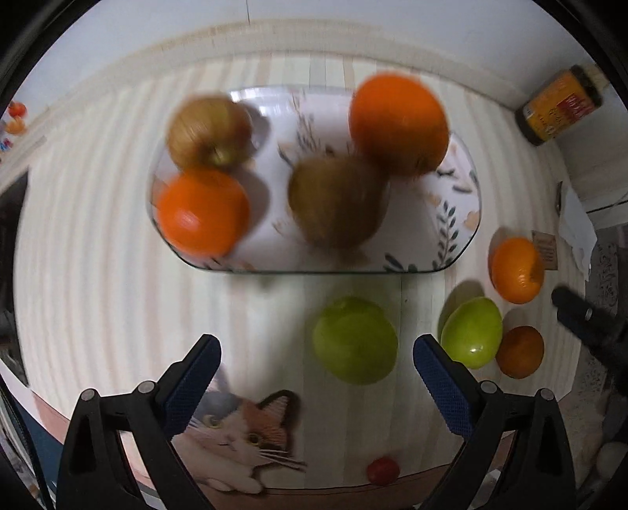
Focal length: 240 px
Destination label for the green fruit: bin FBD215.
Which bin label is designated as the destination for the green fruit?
Bin FBD215.
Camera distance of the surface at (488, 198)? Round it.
0.20 m
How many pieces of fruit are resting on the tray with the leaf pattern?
There are four pieces of fruit on the tray.
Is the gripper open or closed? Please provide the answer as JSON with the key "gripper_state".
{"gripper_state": "open"}
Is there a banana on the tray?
No, there is not.
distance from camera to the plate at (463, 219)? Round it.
0.17 m
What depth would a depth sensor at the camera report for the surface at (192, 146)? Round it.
0.12 m
